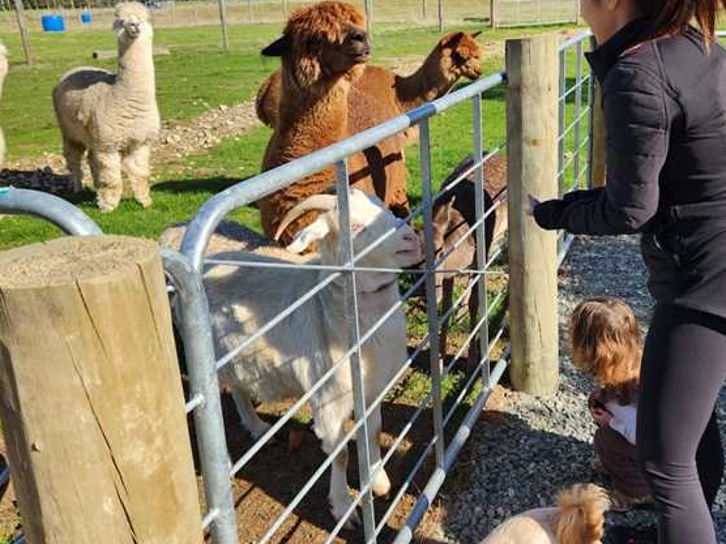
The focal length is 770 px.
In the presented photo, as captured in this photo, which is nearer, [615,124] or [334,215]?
[615,124]

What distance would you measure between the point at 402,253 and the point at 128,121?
20.1ft

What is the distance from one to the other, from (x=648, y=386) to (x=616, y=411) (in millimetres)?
907

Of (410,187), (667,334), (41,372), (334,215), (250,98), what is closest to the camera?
(41,372)

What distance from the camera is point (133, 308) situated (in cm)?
113

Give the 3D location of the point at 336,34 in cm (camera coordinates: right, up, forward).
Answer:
(-16, 144, 461)

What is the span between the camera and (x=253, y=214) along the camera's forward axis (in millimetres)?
7550

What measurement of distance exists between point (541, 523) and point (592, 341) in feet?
2.44

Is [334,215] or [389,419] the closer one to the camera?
[334,215]

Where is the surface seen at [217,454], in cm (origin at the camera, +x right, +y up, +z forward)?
(-30, -38, 164)

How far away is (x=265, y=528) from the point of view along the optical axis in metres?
3.37

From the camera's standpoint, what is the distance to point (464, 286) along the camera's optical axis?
18.2 feet

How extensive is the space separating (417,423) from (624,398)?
4.34 feet

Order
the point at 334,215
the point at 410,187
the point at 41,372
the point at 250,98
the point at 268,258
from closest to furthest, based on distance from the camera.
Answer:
the point at 41,372
the point at 334,215
the point at 268,258
the point at 410,187
the point at 250,98

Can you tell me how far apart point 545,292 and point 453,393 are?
2.64 feet

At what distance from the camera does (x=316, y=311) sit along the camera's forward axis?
325 centimetres

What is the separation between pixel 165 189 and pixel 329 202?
259 inches

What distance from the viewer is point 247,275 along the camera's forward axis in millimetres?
3674

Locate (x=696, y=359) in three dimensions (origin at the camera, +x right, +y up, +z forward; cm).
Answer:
(91, -24, 206)

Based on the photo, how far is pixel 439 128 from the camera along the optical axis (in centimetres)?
1108

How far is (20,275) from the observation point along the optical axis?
1059 mm

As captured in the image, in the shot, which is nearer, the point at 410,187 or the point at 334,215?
the point at 334,215

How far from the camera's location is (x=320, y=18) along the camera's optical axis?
4668 millimetres
